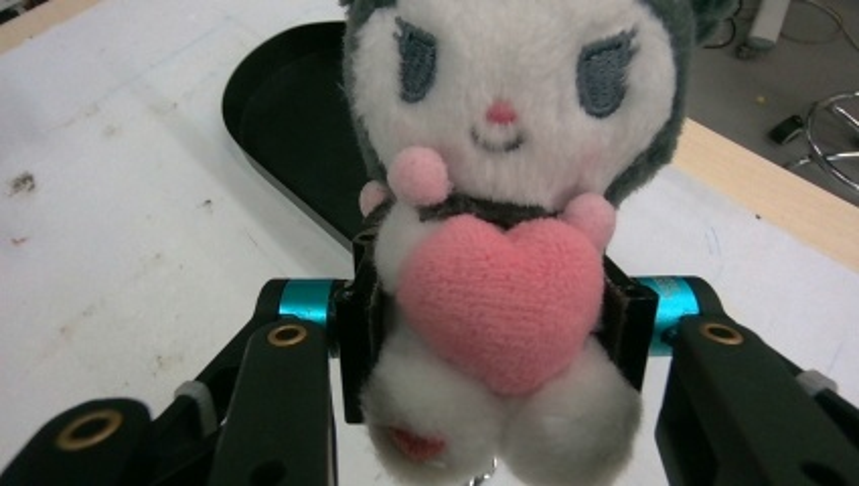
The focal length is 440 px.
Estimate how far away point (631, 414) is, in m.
0.071
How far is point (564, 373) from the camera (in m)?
0.071
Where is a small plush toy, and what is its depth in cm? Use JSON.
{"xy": [513, 94], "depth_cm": 6.6}
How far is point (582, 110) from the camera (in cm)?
6.7
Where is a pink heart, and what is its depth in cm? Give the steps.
Position in the image: (499, 294)
Opposite edges: (428, 239), (582, 340)
Size in the image = √((582 - 428)² + (340 - 239)²) = 184 px
Real size ≈ 2.9 cm
Distance = focal length · real size / size in the image = 440 · 2.9 / 184 = 6.9 cm
